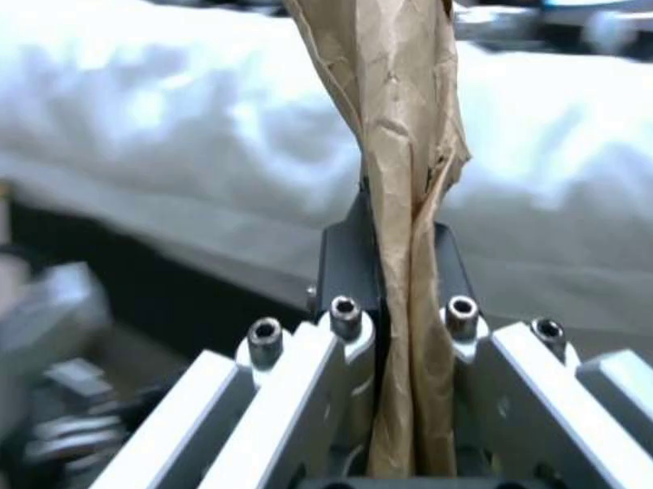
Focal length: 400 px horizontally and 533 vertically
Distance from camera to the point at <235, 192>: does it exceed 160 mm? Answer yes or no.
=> yes
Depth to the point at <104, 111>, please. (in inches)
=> I'd say 17.9 in.
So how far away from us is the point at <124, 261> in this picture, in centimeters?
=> The depth is 54.9 cm.
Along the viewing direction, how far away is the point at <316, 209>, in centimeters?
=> About 35.3 cm.
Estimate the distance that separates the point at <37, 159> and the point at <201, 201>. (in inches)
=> It's about 10.4 in.
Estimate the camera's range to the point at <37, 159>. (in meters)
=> It's about 0.522 m away.
